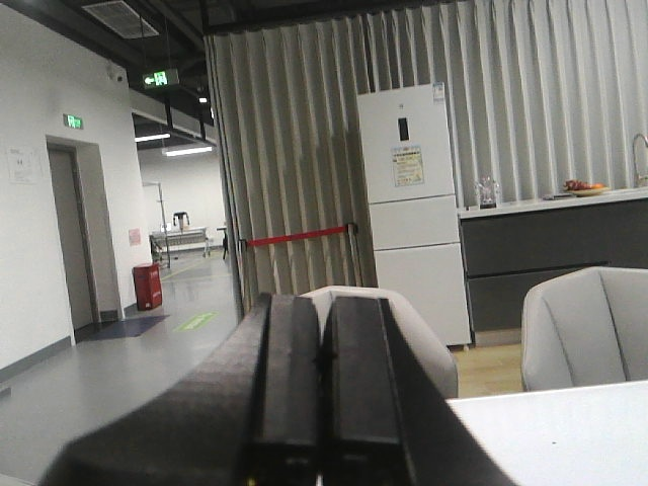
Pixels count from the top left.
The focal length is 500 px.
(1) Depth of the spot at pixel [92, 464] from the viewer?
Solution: 6.2 cm
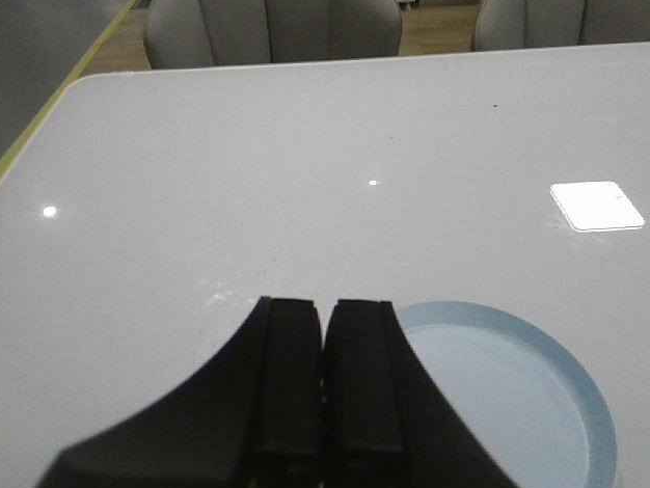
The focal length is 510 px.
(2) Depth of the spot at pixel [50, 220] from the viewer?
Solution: 54.5 cm
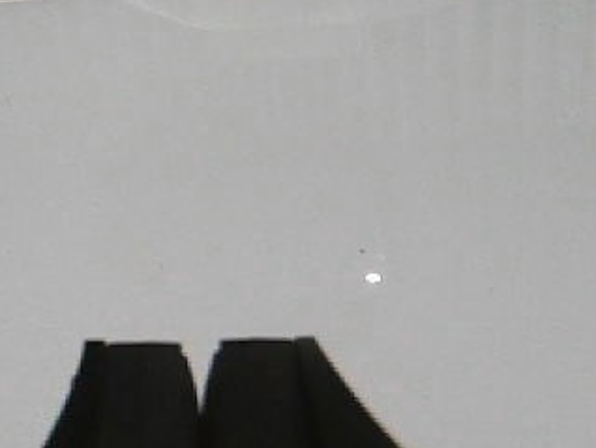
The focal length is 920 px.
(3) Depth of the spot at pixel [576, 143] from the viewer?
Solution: 53.4 cm
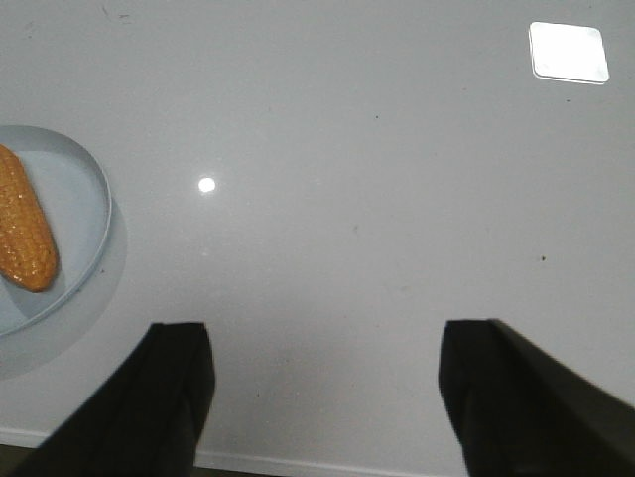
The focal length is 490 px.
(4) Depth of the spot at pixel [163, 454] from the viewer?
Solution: 7.6 cm
